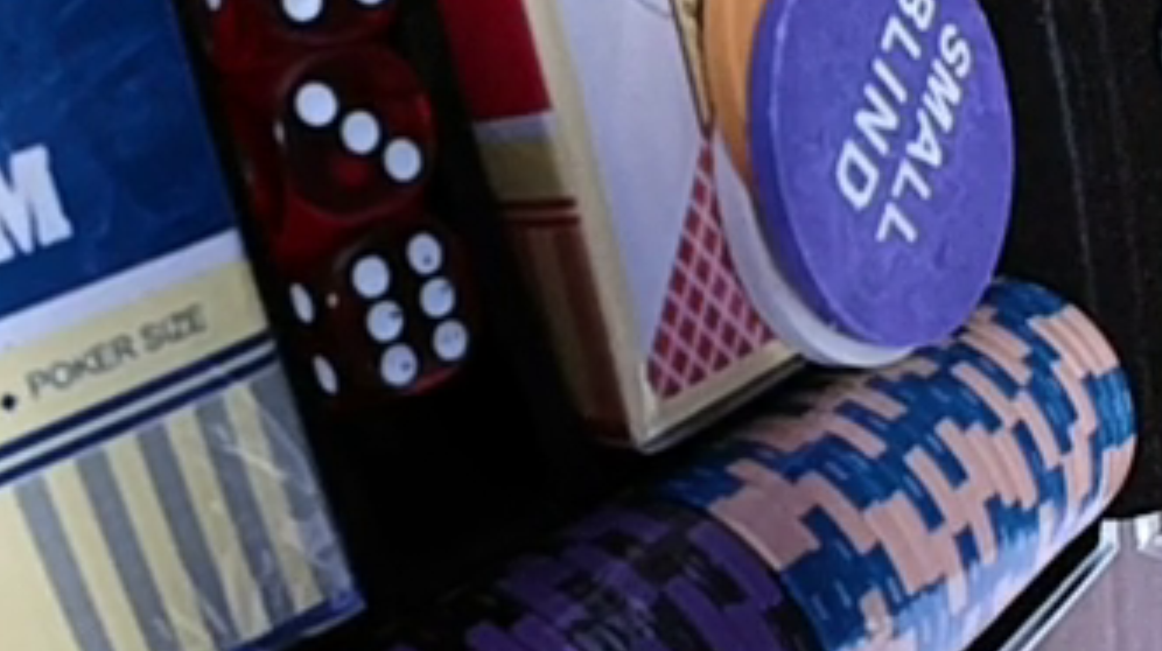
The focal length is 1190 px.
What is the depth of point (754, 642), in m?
0.106
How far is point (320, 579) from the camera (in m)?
0.097
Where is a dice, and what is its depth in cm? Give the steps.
Position in the image: (383, 320)
Edges: (361, 240), (412, 393)
Span in the image = sqrt((412 - 361)^2 + (393 - 240)^2) = 161 px
True span: about 1.4 cm
Depth = focal length * true span / span in the image = 1190 * 1.4 / 161 = 10.3 cm
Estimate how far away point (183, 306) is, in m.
0.088
